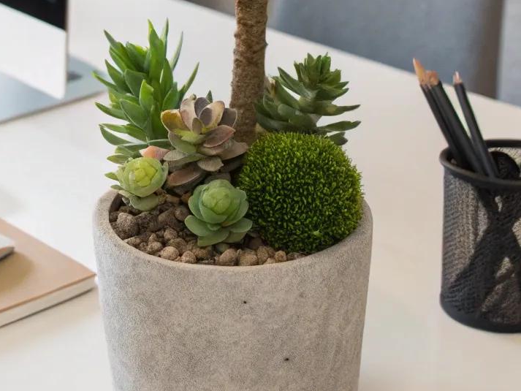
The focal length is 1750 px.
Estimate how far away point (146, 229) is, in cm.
106.0
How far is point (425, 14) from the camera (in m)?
1.93
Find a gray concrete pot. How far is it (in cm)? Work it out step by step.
Pixel: (233, 349)
Edge pixels: (107, 338), (359, 360)
Size in the image = √((359 − 107)² + (360 − 338)²) = 253 px
True size ≈ 14.8 cm
Depth = focal length × true size / size in the image = 1750 × 14.8 / 253 = 102.4 cm
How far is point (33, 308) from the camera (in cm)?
121.8
